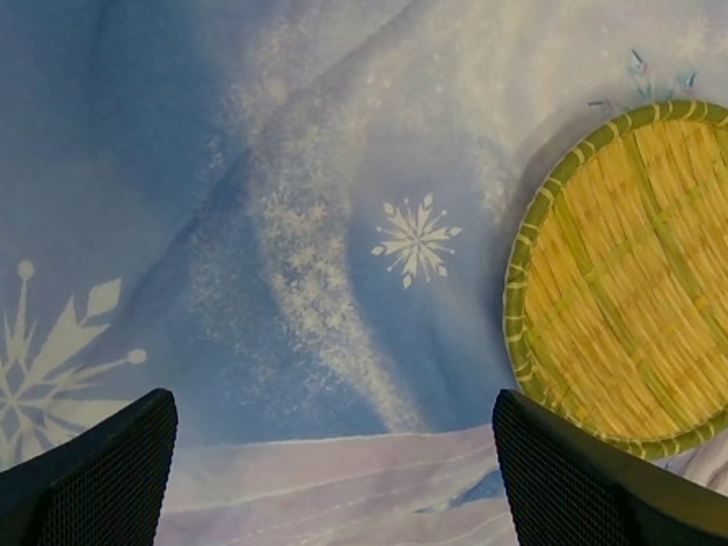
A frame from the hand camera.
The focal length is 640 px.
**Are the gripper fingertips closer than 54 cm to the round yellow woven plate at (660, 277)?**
Yes

